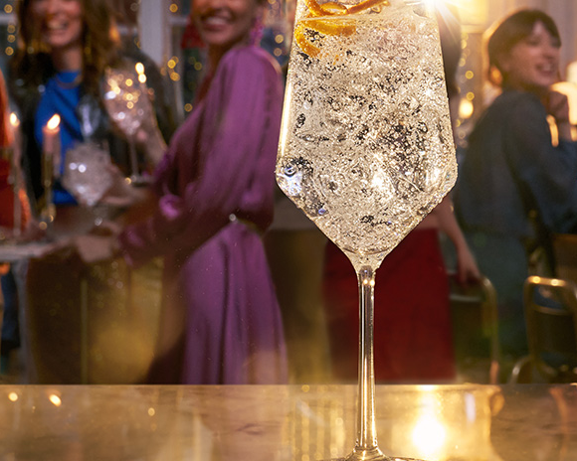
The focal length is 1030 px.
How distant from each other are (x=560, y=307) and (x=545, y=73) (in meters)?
0.77

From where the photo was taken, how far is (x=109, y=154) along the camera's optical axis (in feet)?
7.91

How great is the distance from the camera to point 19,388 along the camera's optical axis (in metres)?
0.61

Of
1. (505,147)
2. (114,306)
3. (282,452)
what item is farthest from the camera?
(505,147)

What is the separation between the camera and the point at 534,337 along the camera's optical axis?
8.26ft

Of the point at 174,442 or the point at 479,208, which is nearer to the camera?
the point at 174,442

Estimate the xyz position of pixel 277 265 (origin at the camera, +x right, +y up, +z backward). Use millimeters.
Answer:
(-24, -77, -2266)

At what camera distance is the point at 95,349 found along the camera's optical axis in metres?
2.25

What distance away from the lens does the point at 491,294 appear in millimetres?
2610

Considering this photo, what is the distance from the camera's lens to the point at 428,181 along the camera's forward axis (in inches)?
19.0

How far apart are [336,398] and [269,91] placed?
3.88ft

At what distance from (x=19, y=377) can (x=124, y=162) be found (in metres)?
0.54

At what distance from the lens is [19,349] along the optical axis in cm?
245

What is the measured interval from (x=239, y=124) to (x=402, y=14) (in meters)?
1.24

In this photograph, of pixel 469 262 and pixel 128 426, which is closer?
pixel 128 426

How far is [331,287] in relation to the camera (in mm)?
1998

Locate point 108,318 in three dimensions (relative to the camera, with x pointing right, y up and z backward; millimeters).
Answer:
(-382, -187, -2243)

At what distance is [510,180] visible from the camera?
2.83 metres

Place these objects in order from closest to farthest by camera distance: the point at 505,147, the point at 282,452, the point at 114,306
the point at 282,452, the point at 114,306, the point at 505,147

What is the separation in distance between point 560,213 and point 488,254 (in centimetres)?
28

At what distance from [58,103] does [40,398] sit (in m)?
2.04

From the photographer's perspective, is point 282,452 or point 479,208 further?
point 479,208

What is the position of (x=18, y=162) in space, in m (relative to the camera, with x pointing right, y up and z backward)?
(-0.63, 0.16, -2.44)
